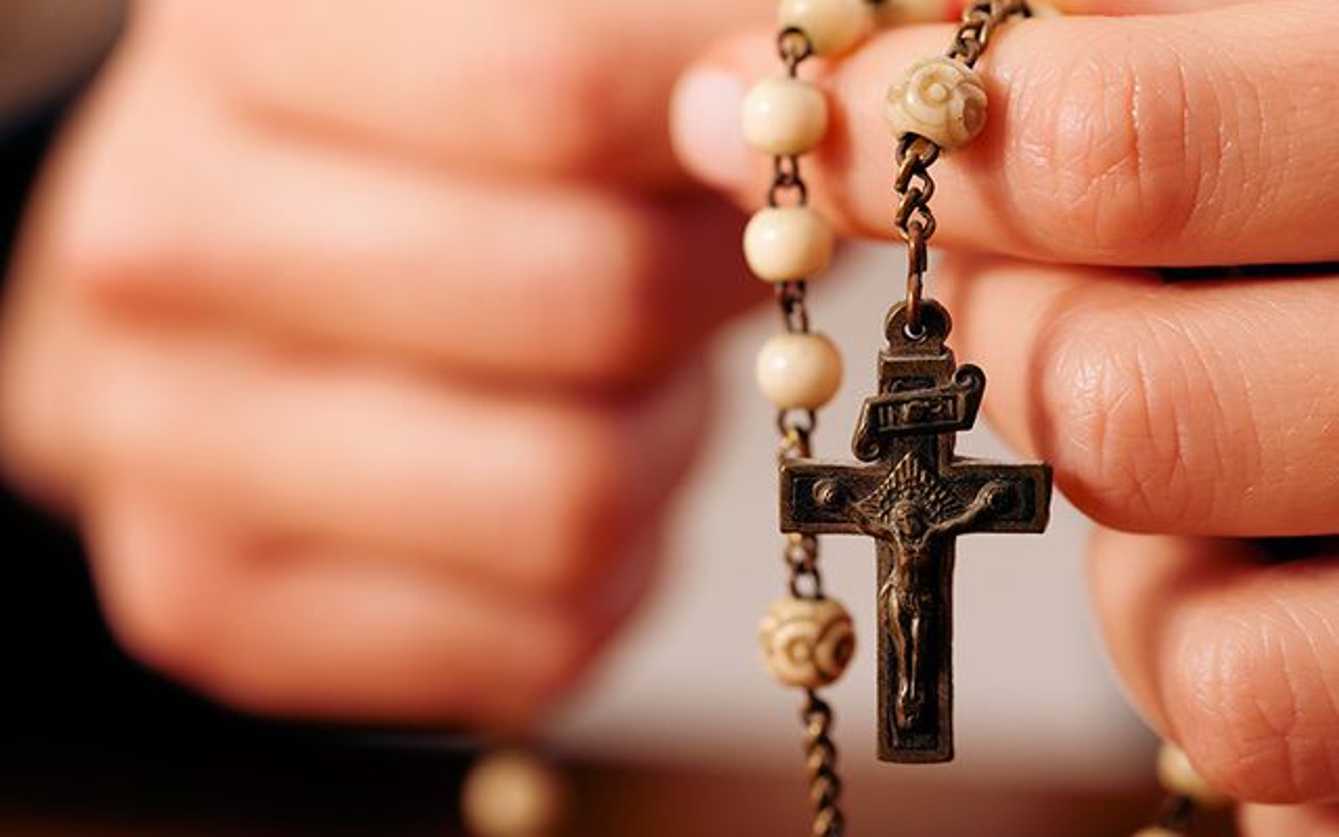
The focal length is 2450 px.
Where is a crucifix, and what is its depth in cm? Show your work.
Pixel: (915, 519)
Edge pixels: (911, 762), (927, 302)
Size in the image = √((927 - 911)² + (762 - 302)²) = 460 px
Real size ≈ 3.7 cm
Depth = focal length × real size / size in the image = 2450 × 3.7 / 460 = 19.7 cm
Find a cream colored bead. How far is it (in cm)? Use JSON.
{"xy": [938, 103], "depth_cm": 19.0}
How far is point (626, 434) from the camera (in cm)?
29.1
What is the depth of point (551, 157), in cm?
26.7
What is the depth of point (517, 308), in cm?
27.6
